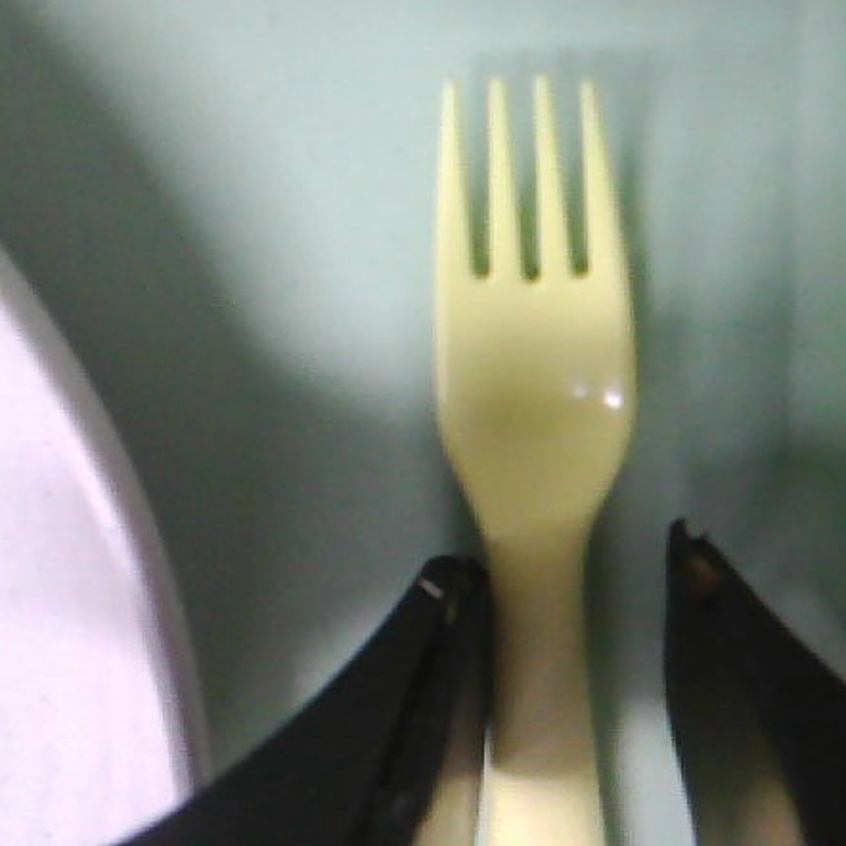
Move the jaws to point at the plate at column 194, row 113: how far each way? 4.7 centimetres left, then 5.9 centimetres up
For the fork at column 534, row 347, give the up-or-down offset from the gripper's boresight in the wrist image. 3.2 centimetres up
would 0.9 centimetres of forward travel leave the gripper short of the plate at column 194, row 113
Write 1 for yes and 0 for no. 1
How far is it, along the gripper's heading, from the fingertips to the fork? 1.2 centimetres
